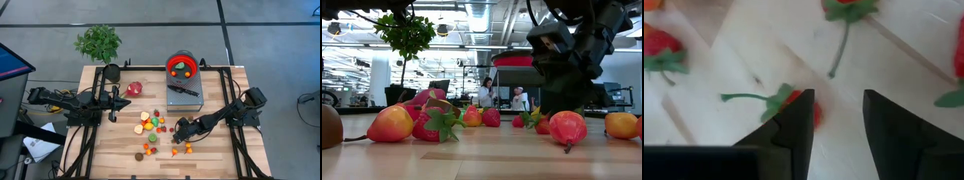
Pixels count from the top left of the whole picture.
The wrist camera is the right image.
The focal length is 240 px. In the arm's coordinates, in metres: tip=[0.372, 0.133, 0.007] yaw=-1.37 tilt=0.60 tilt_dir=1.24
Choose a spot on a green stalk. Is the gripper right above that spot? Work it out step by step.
Green stalk: pixel (777, 101)
Going straight down, the gripper lands at: (855, 92)
Error right in the image ≈ -0.040 m
Error up in the image ≈ -0.007 m
Image right, in the arm's axes = (cos(yaw), sin(yaw)) = (cos(-1.37), sin(-1.37)) = (0.199, -0.980)
Image up, in the arm's axes = (-sin(yaw), cos(yaw)) = (0.980, 0.199)
Move = error right · image right + error up · image up = -0.040 · (0.199, -0.980) + (-0.007) · (0.980, 0.199) = (-0.015, 0.038) m
Goal = tip + move = (0.372, 0.133) + (-0.015, 0.038) = (0.357, 0.171) m
Length of the move = √((-0.015)² + 0.038²) = 0.041 m
Lined up (within 0.02 m)? 0.041 ≥ 0.02, so no
